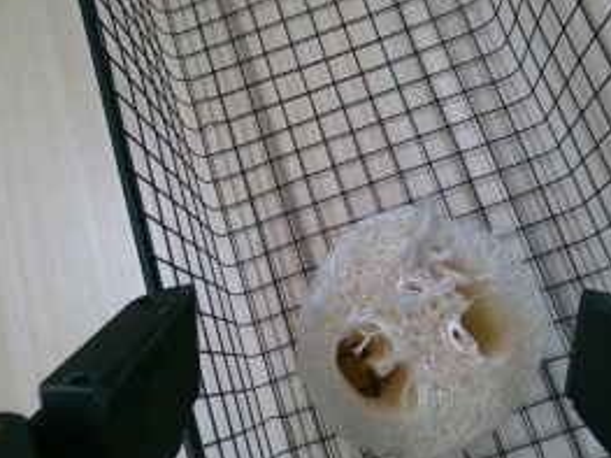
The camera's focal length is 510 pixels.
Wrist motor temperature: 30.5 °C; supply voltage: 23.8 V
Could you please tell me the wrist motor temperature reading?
The wrist motor temperature is 30.5 °C.
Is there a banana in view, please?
No, there isn't.
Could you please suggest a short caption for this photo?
Loofah in a wire basket
The loofah at (x=423, y=328): how wide (mm)? Number only.
58
i need the depth for the loofah at (x=423, y=328)
Use mm. Number only.
122
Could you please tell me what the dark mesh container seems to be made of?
It seems to be made of thin, dark-coated metal wire.
